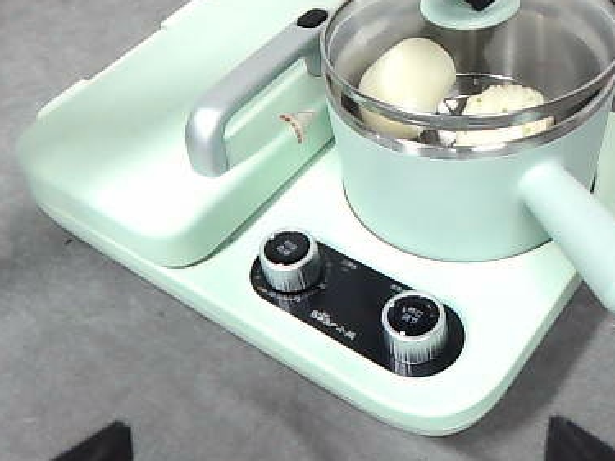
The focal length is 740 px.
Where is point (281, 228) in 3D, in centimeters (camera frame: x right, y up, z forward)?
(-1.5, 0.1, 42.4)

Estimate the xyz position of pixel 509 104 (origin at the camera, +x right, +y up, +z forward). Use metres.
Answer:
(0.105, 0.066, 0.386)

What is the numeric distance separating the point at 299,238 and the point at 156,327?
12.9 cm

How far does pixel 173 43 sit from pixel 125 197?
15.3cm

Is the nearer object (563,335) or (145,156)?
(563,335)

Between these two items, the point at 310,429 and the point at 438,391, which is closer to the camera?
the point at 438,391

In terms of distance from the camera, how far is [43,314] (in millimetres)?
507

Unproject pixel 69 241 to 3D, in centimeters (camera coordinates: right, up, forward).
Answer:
(-17.4, -0.9, 55.1)

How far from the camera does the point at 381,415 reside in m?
0.38

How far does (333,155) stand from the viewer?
492 mm

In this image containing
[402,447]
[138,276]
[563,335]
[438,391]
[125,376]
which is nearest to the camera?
[438,391]

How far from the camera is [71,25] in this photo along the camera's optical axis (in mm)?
755

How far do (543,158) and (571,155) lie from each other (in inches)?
0.73

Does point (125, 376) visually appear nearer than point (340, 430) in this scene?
No

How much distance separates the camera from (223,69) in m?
0.51

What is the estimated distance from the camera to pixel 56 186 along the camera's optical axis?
1.541 feet

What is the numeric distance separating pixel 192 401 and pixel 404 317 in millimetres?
148

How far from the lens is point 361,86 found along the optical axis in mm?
418

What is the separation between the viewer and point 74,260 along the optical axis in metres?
0.54

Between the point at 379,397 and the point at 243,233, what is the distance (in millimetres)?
143

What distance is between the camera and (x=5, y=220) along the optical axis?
22.70 inches

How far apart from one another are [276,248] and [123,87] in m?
0.18

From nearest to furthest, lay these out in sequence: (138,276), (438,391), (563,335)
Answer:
1. (438,391)
2. (563,335)
3. (138,276)
